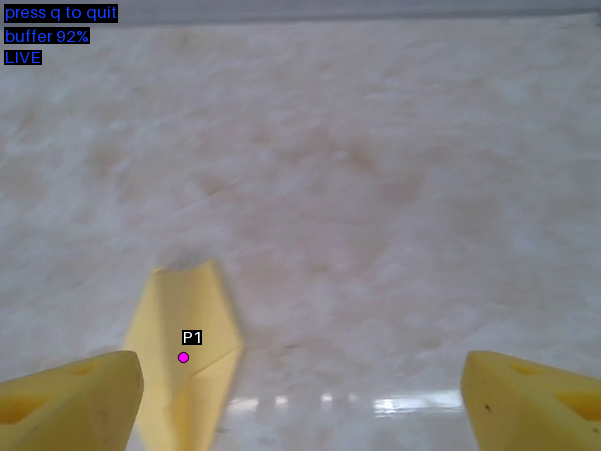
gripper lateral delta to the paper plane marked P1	100 mm to the left
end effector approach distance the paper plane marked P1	168 mm
